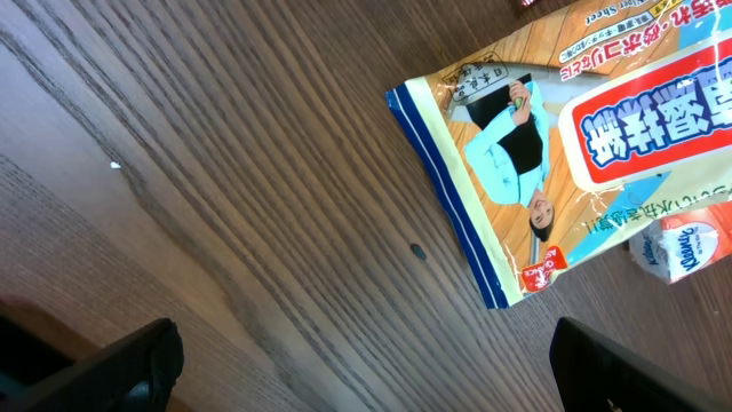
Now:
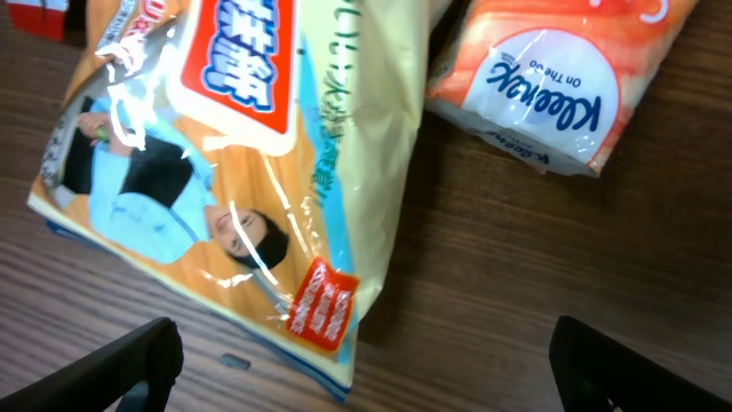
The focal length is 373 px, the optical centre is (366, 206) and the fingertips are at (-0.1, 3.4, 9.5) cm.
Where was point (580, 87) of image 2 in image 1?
[700, 254]
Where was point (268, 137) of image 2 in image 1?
[584, 176]
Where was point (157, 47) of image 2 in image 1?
[579, 81]
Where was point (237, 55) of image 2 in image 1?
[612, 128]
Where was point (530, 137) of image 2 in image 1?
[667, 258]
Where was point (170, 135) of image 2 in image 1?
[543, 133]
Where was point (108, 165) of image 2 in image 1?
[504, 121]
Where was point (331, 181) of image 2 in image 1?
[607, 227]
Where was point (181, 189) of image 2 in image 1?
[530, 168]
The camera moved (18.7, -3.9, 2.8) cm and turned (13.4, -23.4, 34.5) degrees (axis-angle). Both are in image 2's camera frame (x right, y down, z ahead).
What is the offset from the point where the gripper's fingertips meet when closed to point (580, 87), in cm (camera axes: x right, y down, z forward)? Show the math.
In image 1: (700, 254)
Lens distortion: small
With the camera's turn undone = (700, 254) rotated by (-13.4, 23.4, -34.5) degrees = (1118, -7)
Parallax in x = 1118 − 580 = 538 px
Pixels from centre = 1118 − 366 = 752 px
Depth = (focal length × move right − pixels from centre × move ahead) / parallax = (373 × 18.7 − 752 × 2.8) / 538 = (6975.1 − 2105.6) / 538 = 4869.5 / 538 = 9.1 cm
Right of the camera = (x − centre x) × depth / focal length = (580 − 366) × 9.1 / 373 = 5.2 cm
Down from the camera = (y − centre y) × depth / focal length = (87 − 206) × 9.1 / 373 = -2.9 cm
Offset = (right, down, depth) − fingertips = (5.2, -2.9, 9.1) − (-0.1, 3.4, 9.5) = (5.3, -6.3, -0.4) cm
Would the fingertips close on that exact spot? no
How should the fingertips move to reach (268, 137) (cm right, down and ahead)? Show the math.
In image 1: (584, 176)
Lens distortion: small
With the camera's turn undone = (584, 176) rotated by (-13.4, 23.4, -34.5) degrees = (784, 48)
Parallax in x = 784 − 268 = 516 px
Pixels from centre = 784 − 366 = 418 px
Depth = (focal length × move right − pixels from centre × move ahead) / parallax = (373 × 18.7 − 418 × 2.8) / 516 = (6975.1 − 1170.4) / 516 = 5804.7 / 516 = 11.2 cm
Right of the camera = (x − centre x) × depth / focal length = (268 − 366) × 11.2 / 373 = -2.9 cm
Down from the camera = (y − centre y) × depth / focal length = (137 − 206) × 11.2 / 373 = -2.1 cm
Offset = (right, down, depth) − fingertips = (-2.9, -2.1, 11.2) − (-0.1, 3.4, 9.5) = (-2.8, -5.5, 1.7) cm
Would the fingertips close on that exact spot? no
